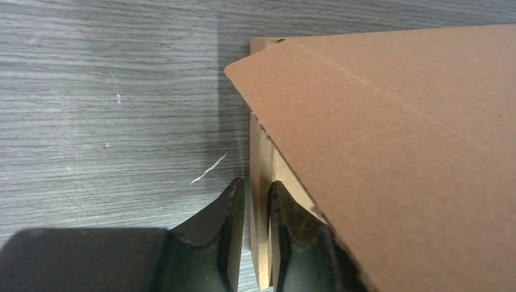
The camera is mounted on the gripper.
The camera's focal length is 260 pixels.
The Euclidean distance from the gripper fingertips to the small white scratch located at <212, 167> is 1 inch.
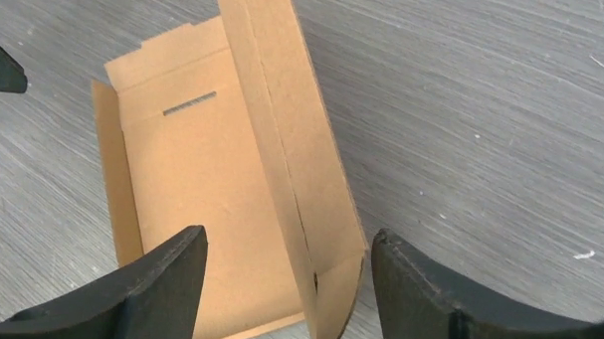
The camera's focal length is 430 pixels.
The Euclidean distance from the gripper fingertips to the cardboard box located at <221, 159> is 8 inches.
